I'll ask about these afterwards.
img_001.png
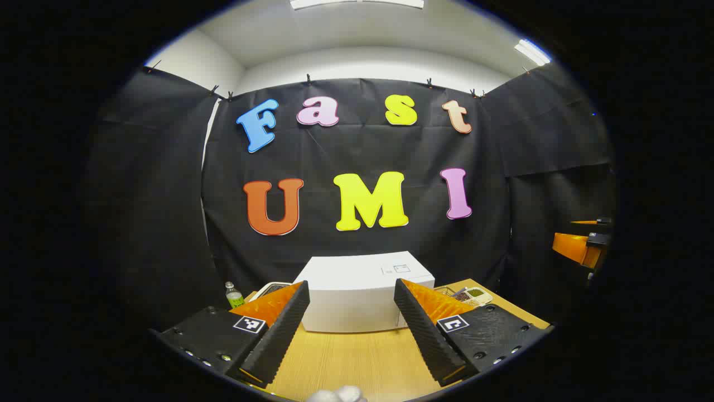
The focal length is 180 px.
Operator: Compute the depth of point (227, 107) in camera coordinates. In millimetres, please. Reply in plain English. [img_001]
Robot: The distance between the lens and point (227, 107) is 695 mm.
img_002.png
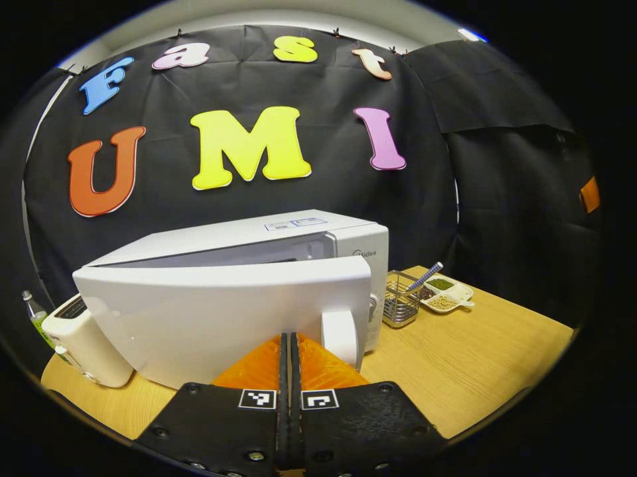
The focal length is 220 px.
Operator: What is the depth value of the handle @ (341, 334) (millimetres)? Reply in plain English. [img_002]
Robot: Relative to the camera, the handle @ (341, 334) sits at a depth of 121 mm.
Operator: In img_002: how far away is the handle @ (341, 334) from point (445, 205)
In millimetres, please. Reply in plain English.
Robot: The distance from point (445, 205) to the handle @ (341, 334) is 942 mm.
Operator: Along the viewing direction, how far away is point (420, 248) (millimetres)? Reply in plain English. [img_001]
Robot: The depth of point (420, 248) is 812 mm.
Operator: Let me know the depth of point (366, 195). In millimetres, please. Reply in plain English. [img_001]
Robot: The camera is separated from point (366, 195) by 811 mm.
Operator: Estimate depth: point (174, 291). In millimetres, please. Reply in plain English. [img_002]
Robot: Point (174, 291) lies at roughly 111 mm from the camera.
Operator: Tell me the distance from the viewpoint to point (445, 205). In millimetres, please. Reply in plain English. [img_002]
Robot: Point (445, 205) lies at roughly 834 mm from the camera.
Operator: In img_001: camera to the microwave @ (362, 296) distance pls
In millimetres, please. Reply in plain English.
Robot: From the lens, the microwave @ (362, 296) is about 396 mm away.
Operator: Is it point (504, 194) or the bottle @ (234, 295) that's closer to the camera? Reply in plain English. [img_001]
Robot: Of point (504, 194) and the bottle @ (234, 295), the shallower in depth is the bottle @ (234, 295).
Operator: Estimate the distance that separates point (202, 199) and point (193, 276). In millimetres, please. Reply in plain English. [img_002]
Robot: The distance separating point (202, 199) and point (193, 276) is roughly 471 mm.
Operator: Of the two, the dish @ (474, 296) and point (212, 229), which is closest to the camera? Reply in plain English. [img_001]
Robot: Between the dish @ (474, 296) and point (212, 229), the one that comes first in depth is the dish @ (474, 296).
